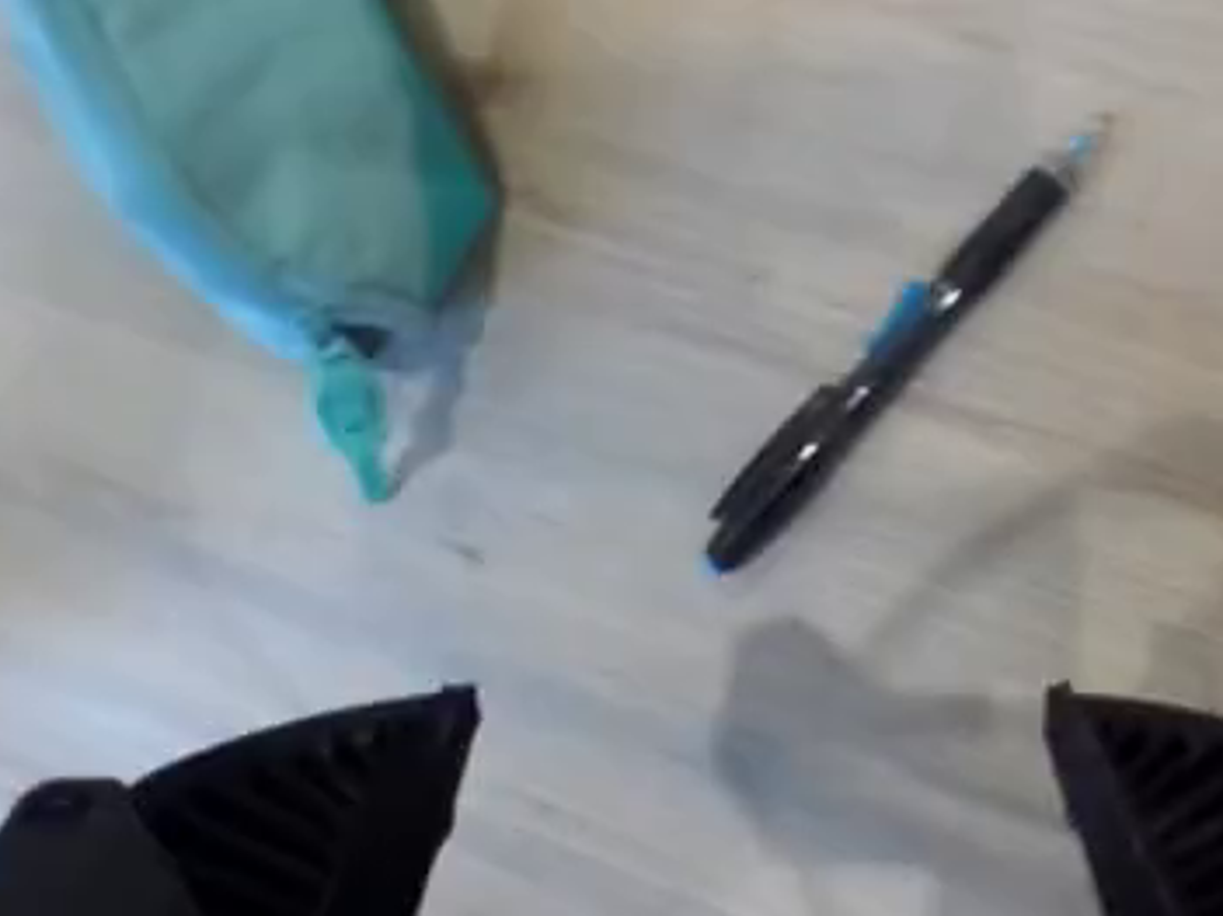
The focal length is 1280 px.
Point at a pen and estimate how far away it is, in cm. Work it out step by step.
Location: (883, 363)
Endpoints: (707, 565), (1075, 137)
Apparent size = √((1075 − 707)² + (565 − 137)²) = 564 px
True size ≈ 13.9 cm
Depth = focal length × true size / apparent size = 1280 × 13.9 / 564 = 31.5 cm
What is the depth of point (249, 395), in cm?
37.6
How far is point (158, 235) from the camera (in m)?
0.280
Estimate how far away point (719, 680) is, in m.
0.345
